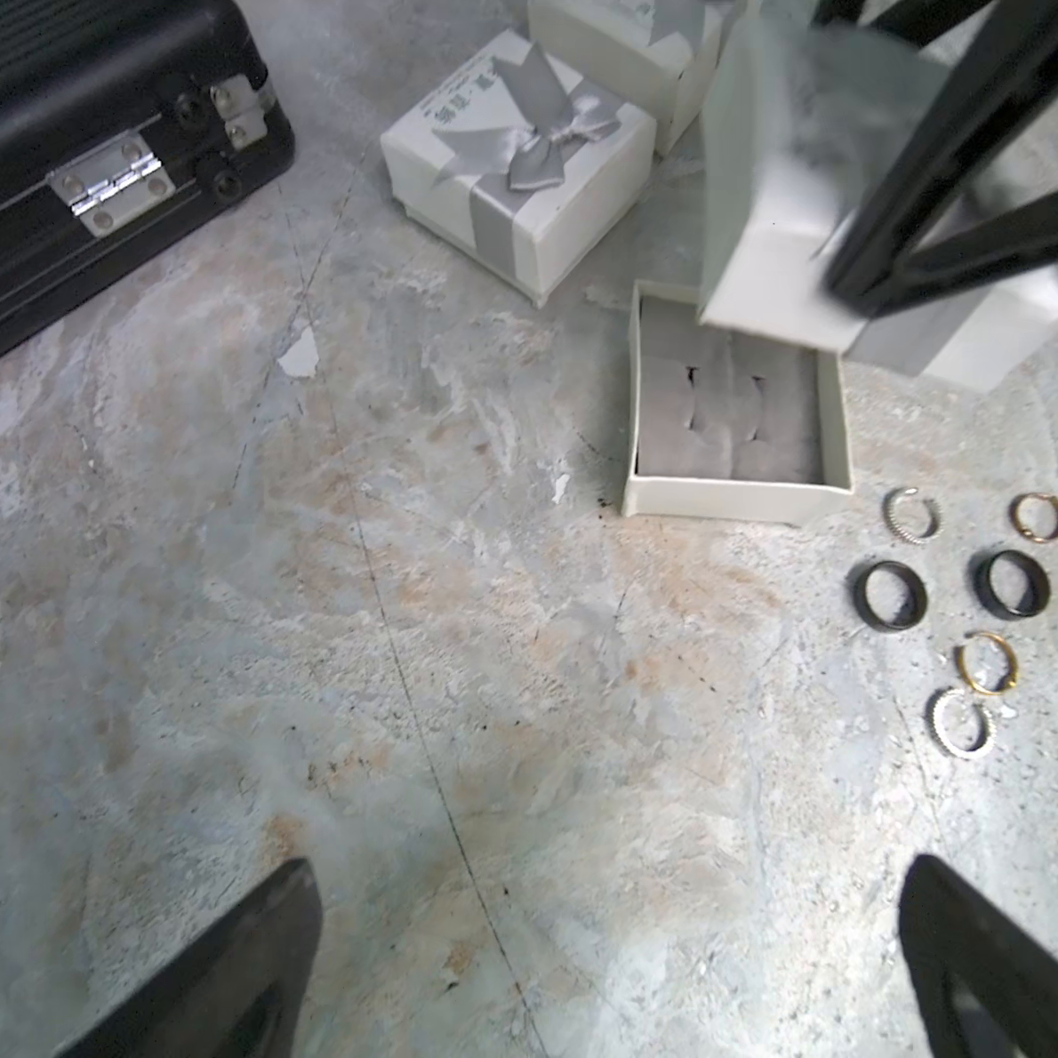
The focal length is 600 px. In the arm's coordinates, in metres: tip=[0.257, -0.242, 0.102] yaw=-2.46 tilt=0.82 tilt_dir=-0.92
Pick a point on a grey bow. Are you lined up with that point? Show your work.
Grey bow: at (523, 152)
Spot straight below the gripper: (602, 821)
Error right in the picture ~ -0.029 m
Error up in the picture ~ 0.209 m
Picture right, in the arm's axes = (cos(yaw), sin(yaw)) = (cos(-2.46), sin(-2.46)) = (-0.777, -0.630)
Picture up, in the arm's axes = (-sin(yaw), cos(yaw)) = (0.630, -0.777)
Move = error right * picture right + error up * picture up = -0.029 * (-0.777, -0.630) + 0.209 * (0.630, -0.777) = (0.154, -0.144) m
Goal = tip + move = (0.257, -0.242) + (0.154, -0.144) = (0.411, -0.386) m
Length of the move = sqrt(0.154**2 + (-0.144)**2) = 0.211 m
Lined up (within 0.02 m)? 0.211 >= 0.02, so no
